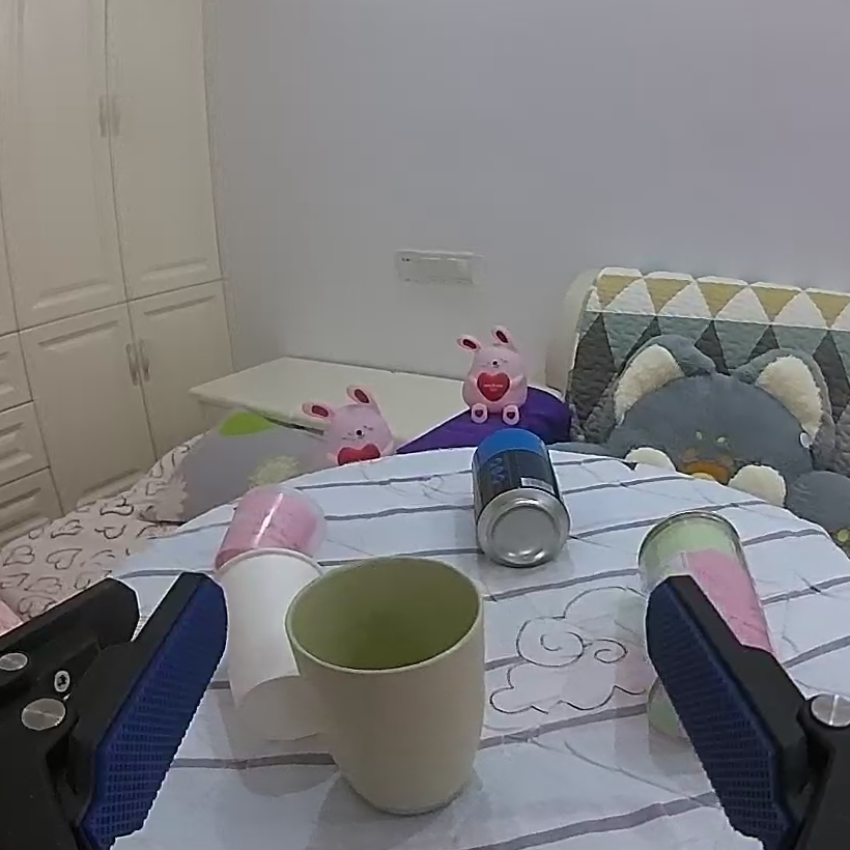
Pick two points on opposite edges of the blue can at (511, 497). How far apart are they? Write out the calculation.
Physical size: about 5.9 cm
Edges: (475, 500), (560, 494)
Size in the image = sqrt((560 - 475)^2 + (500 - 494)^2) = 85 px
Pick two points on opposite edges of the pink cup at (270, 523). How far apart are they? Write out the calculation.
Physical size: about 6.8 cm
Edges: (227, 529), (323, 516)
Size in the image = sqrt((323 - 227)^2 + (529 - 516)^2) = 97 px
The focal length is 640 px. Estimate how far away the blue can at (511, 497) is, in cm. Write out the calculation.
Distance from the camera = focal length * physical size / size in the image = 640 * 5.9 / 85 = 44.4 cm
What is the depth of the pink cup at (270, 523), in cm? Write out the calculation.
Distance from the camera = focal length * physical size / size in the image = 640 * 6.8 / 97 = 44.9 cm
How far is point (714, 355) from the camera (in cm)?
104.5
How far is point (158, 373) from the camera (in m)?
2.06
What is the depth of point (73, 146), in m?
1.65
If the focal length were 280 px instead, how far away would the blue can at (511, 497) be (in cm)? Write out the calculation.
Distance from the camera = focal length * physical size / size in the image = 280 * 5.9 / 85 = 19.4 cm
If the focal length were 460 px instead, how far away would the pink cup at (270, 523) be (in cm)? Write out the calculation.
Distance from the camera = focal length * physical size / size in the image = 460 * 6.8 / 97 = 32.2 cm
